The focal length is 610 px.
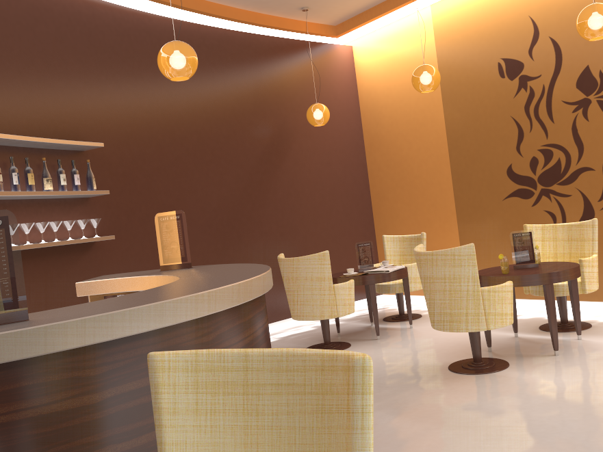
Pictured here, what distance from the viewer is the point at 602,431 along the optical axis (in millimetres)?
3287

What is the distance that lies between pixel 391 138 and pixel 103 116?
4.05 m

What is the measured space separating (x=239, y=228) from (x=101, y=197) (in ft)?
6.25

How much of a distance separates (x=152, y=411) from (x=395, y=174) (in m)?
6.58

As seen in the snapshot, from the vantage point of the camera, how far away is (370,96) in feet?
28.6

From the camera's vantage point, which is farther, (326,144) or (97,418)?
(326,144)

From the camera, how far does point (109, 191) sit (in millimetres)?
6018

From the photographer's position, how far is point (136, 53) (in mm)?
6464

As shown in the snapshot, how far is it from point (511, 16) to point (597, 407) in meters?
4.73

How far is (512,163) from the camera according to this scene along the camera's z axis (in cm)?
699

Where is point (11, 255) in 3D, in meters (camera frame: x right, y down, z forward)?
(-1.06, 0.11, 2.25)

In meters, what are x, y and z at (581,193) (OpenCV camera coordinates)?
(2.98, -0.35, 6.38)

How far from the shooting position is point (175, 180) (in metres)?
6.74

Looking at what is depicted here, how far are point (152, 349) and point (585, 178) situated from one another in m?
5.43

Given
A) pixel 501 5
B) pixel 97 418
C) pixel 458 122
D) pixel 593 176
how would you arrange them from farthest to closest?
pixel 458 122, pixel 501 5, pixel 593 176, pixel 97 418

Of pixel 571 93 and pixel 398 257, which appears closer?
pixel 571 93

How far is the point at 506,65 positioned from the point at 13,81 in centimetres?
515

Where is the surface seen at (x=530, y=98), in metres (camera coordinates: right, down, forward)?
(2.57, -1.43, 6.72)

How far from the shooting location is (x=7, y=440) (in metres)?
2.04

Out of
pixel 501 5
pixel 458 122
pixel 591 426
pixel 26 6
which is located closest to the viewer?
pixel 591 426

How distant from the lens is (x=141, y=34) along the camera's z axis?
6.54 meters

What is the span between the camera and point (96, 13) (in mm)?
6080

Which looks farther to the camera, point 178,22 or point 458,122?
point 458,122
